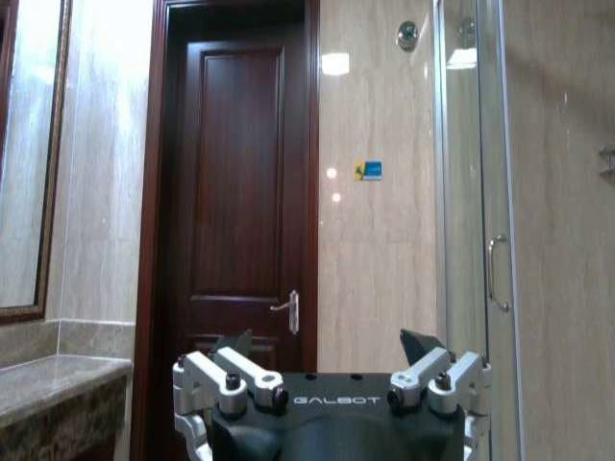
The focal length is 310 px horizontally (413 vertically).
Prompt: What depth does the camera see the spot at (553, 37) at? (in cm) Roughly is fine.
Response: It's about 139 centimetres away.

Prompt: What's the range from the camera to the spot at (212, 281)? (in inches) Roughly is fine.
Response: The depth is 59 inches.

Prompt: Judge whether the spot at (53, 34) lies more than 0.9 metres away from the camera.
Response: yes

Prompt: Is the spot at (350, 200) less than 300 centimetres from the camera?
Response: yes

